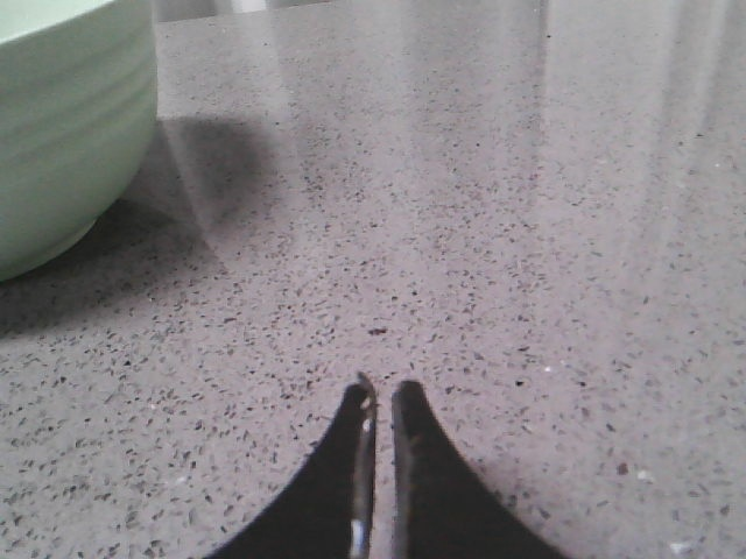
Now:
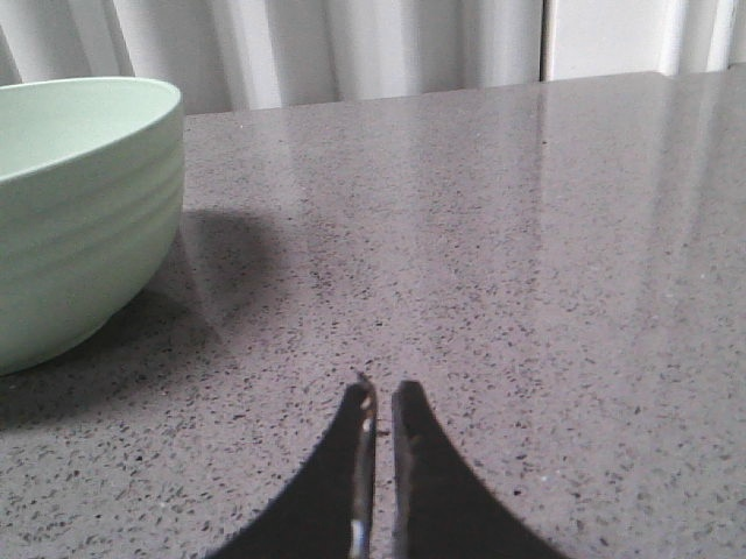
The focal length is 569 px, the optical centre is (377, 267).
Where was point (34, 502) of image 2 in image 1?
[20, 409]
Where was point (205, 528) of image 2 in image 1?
[198, 427]
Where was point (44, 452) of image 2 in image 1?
[29, 360]
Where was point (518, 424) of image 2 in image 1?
[520, 318]
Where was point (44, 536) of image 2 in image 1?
[32, 440]
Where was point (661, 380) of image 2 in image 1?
[671, 269]
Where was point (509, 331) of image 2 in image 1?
[511, 227]
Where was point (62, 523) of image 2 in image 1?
[50, 428]
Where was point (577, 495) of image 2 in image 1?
[582, 384]
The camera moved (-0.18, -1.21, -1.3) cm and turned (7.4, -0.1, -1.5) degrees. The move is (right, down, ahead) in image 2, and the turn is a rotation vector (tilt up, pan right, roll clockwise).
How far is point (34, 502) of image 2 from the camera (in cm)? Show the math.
In image 1: (20, 409)
Lens distortion: small
Without the rotation = (20, 409) rotated by (-7.4, 0.1, 1.5) degrees = (2, 480)
Disparity in x = 2 - 34 = -32 px
Pixels from centre = 2 - 377 = -375 px
Depth = (focal length * move right - pixels from centre * move ahead) / disparity = (569 * (-0.18) - (-375) * (-1.3)) / (-32) = (-102.42 - 487.5) / (-32) = -589.92 / (-32) = 18.4 cm
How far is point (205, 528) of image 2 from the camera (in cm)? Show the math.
In image 1: (198, 427)
Lens distortion: small
Without the rotation = (198, 427) rotated by (-7.4, 0.1, 1.5) degrees = (186, 505)
Disparity in y = 505 - 528 = -23 px
Pixels from centre = 505 - 267 = 238 px
Depth = (focal length * move down - pixels from centre * move ahead) / disparity = (569 * (-1.21) - 238 * (-1.3)) / (-23) = (-688.49 - (-309.4)) / (-23) = -379.09 / (-23) = 16.5 cm
